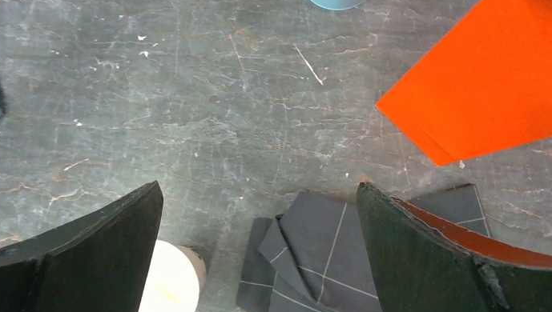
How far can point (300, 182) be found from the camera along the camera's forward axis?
0.433m

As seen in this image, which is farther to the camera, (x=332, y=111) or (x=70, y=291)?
(x=332, y=111)

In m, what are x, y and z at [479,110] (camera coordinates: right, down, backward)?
(0.178, -0.040, -0.308)

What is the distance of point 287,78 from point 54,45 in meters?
0.326

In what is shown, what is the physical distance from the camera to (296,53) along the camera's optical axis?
46.4 centimetres

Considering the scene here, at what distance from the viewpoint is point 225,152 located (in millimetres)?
438

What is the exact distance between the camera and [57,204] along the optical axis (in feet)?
1.390

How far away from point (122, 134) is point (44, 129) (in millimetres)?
107

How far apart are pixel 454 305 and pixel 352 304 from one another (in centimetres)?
30.3

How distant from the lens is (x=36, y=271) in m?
0.065

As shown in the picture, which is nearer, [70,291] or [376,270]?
[70,291]

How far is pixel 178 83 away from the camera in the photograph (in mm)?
454

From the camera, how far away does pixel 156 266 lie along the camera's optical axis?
0.972 ft

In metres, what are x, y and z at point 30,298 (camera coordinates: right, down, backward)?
(-0.047, 0.027, -0.064)

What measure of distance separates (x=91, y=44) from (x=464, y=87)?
45.7 centimetres

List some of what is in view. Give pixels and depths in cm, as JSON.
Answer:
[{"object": "orange bag", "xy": [501, 78], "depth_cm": 26.6}]

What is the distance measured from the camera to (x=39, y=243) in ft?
0.266
